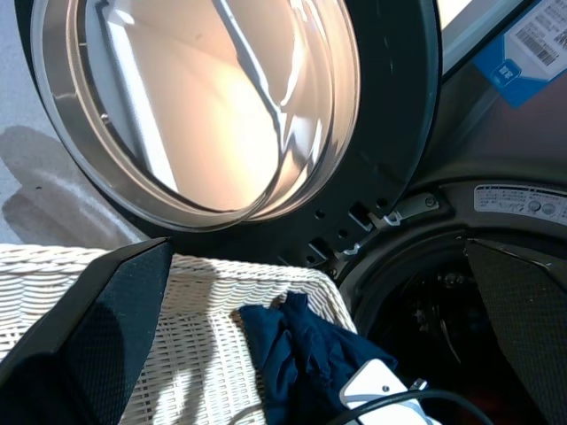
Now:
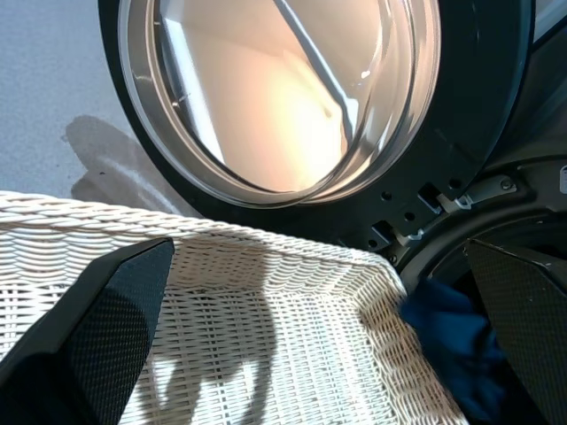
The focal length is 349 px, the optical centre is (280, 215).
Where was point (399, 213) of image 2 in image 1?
[333, 230]
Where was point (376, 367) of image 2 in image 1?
hidden
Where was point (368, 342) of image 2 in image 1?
hidden
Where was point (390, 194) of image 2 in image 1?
[323, 212]
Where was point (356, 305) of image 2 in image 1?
hidden
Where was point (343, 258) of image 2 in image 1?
[280, 277]
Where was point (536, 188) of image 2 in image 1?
[455, 205]
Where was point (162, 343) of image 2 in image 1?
hidden
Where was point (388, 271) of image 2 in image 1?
[328, 285]
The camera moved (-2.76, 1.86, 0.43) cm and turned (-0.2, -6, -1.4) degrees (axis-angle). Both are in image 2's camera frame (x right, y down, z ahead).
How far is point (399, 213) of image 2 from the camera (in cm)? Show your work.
In image 1: (333, 230)
Lens distortion: small
Without the rotation = (333, 230) rotated by (0.2, 6, 1.4) degrees = (371, 231)
Parallax in x = 371 − 399 = -28 px
Pixels from centre = 371 − 280 = 91 px
Depth = (focal length × move right − pixels from centre × move ahead) ÷ parallax = (349 × (-2.76) − 91 × 0.43) ÷ (-28) = (-963.24 − 39.13) ÷ (-28) = -1002.37 ÷ (-28) = 35.8 cm
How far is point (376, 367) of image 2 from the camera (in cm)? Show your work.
In image 1: hidden, so can't triangulate
Depth by eye ≈ 39.0 cm
